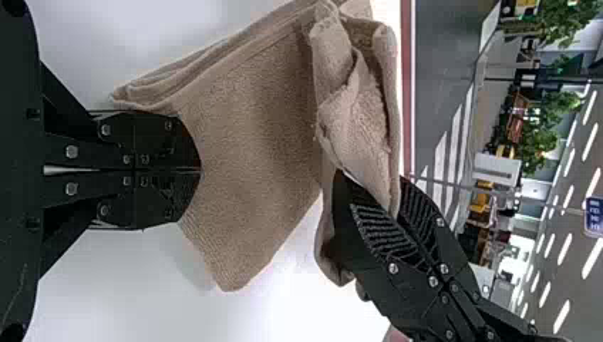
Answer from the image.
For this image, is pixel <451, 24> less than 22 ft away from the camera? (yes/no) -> yes
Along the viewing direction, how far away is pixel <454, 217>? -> 23.8 ft
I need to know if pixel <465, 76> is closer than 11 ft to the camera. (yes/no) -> no
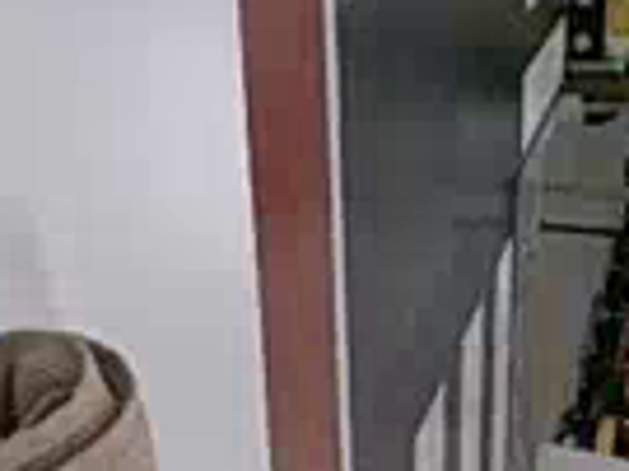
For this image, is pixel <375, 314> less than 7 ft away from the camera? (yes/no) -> no
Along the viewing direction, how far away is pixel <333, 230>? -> 11.0 ft
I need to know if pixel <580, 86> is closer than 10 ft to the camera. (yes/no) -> no
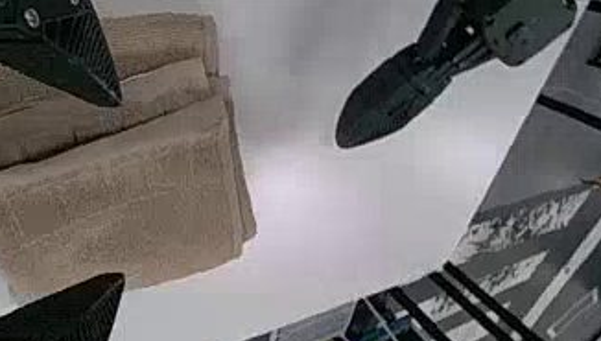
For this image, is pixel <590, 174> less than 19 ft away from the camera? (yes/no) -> yes
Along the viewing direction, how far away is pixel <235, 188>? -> 1.0 ft
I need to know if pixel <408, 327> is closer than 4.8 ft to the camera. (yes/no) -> no
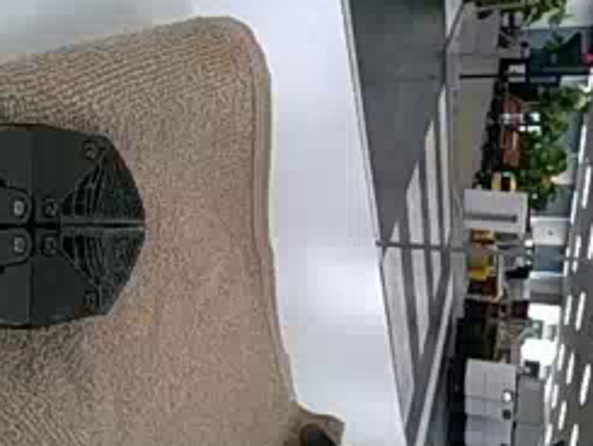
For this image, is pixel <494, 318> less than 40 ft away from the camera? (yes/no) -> yes
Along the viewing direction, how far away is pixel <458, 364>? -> 28.5 ft
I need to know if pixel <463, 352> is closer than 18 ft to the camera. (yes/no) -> no
